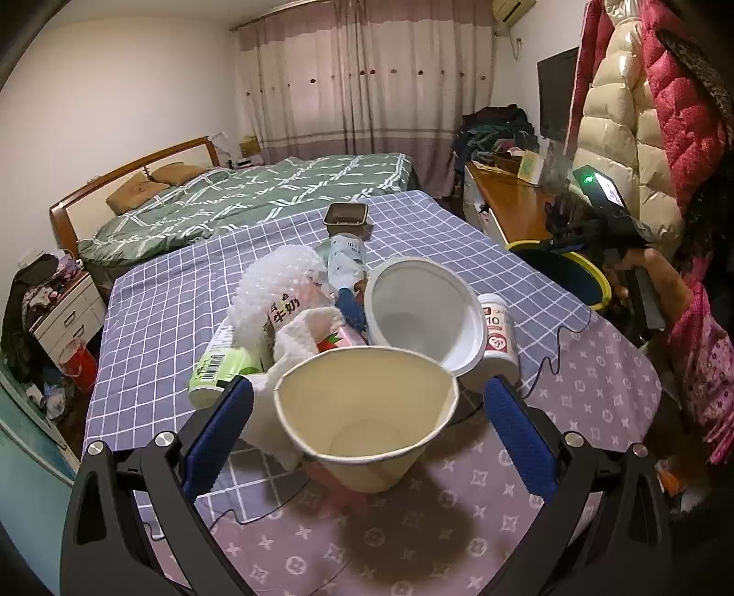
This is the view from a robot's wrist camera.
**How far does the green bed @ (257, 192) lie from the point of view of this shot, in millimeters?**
Its depth is about 1468 mm.

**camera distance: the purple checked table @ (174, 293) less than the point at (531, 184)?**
Yes

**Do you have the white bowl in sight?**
Yes

